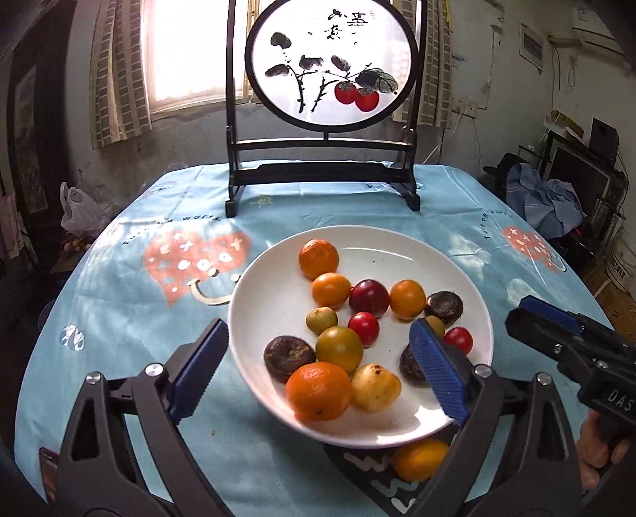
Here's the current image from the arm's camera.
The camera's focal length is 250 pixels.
The z-distance from the camera to the surface at [294, 400] is 0.138 m.
The photo places the surface at [236, 344] at a depth of 0.180 m.
The distance between the lens and the surface at [341, 200] is 0.435 m.
From the viewpoint of this photo, the surface at [245, 192] is 0.467 m away.
The distance between the camera and the surface at [424, 298] comes out to 0.221 m.
The distance between the camera and the surface at [298, 392] comes out to 0.138 m.
The distance between the camera and the surface at [385, 139] comes out to 1.022 m.
As the crow flies, the surface at [341, 200] to the surface at [298, 392] is 0.354 m.
